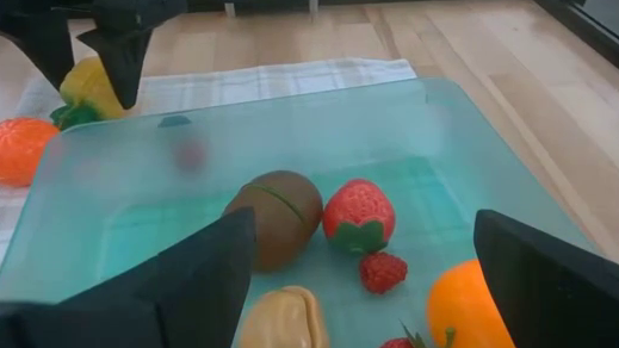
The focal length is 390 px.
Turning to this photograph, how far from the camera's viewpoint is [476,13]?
0.489 metres

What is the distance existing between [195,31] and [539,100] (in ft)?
1.276

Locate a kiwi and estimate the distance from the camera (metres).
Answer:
(276, 218), 0.215 metres

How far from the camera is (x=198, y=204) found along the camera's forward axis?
0.279 m

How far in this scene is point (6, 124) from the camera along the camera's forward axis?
283mm

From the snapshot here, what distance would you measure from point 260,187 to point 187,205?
78mm

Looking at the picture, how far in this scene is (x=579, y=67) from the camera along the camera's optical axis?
0.398 meters

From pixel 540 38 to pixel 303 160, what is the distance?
35.0cm

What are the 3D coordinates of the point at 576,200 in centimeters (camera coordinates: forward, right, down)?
(27.4, 19.7, 2.0)

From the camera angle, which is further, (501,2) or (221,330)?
(501,2)

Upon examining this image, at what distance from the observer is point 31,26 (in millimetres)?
302

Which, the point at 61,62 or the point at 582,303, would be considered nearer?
the point at 582,303

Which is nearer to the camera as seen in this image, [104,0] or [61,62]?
[104,0]

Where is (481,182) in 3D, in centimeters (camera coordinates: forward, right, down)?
(25.3, 11.5, 0.6)

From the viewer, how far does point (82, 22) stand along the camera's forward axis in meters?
0.438

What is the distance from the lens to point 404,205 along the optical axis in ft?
0.891

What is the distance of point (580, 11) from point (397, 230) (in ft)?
1.368

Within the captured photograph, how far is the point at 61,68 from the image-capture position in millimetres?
330
